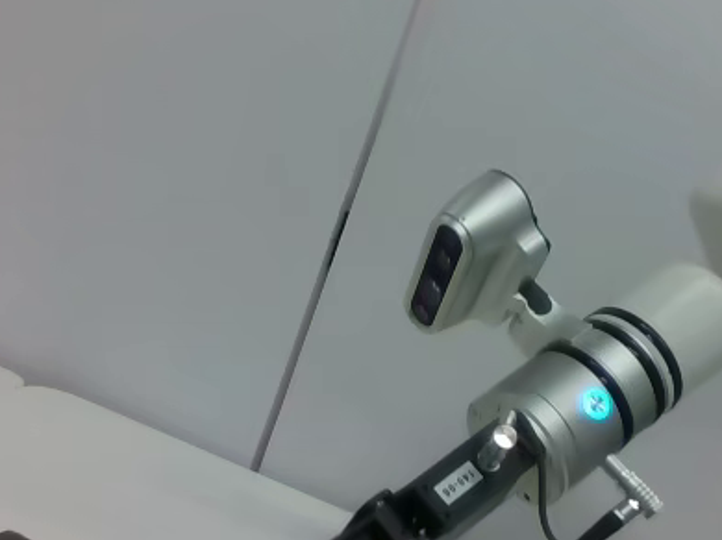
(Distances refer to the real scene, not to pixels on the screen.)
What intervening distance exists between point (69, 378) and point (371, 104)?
0.318m

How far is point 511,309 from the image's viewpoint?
617mm

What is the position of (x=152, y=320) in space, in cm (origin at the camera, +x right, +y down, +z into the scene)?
(-16.1, 3.9, 86.7)

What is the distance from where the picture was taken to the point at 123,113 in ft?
2.878

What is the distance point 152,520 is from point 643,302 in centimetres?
30.6

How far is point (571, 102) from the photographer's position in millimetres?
800

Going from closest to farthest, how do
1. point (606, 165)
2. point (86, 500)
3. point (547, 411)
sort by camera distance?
1. point (547, 411)
2. point (86, 500)
3. point (606, 165)

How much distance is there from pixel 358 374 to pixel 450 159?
0.561ft

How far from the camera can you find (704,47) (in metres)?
0.782

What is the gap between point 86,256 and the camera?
881 millimetres

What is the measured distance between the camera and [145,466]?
2.471 ft

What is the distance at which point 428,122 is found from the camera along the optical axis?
0.823 m

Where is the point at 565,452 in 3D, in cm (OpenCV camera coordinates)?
(9.4, 8.4, 52.3)

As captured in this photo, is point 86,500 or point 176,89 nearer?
point 86,500

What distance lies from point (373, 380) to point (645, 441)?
0.195 metres

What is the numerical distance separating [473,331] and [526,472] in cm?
28.4

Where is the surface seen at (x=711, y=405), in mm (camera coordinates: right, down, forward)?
(238, 93, 777)

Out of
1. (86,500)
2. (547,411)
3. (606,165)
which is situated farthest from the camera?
(606,165)

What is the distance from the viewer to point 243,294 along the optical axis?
33.51 inches

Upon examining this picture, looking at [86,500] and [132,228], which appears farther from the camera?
[132,228]

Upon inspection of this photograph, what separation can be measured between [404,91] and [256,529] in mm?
333

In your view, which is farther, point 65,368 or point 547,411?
point 65,368

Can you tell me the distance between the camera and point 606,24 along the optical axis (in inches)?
31.36
